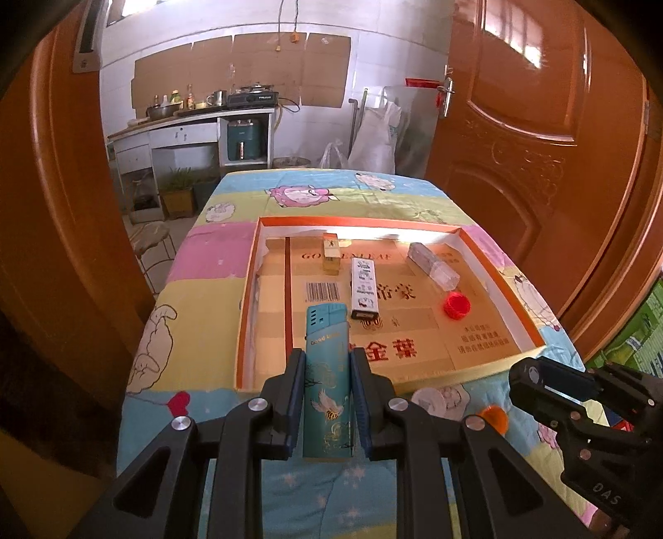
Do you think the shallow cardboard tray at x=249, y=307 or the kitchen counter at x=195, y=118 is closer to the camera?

shallow cardboard tray

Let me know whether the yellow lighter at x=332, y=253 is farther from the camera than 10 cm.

yes

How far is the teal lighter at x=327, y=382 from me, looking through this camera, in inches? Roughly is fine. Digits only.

4

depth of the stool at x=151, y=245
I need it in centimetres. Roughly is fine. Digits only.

94

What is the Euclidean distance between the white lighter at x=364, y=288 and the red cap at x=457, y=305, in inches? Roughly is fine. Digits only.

4

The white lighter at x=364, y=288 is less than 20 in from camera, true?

yes

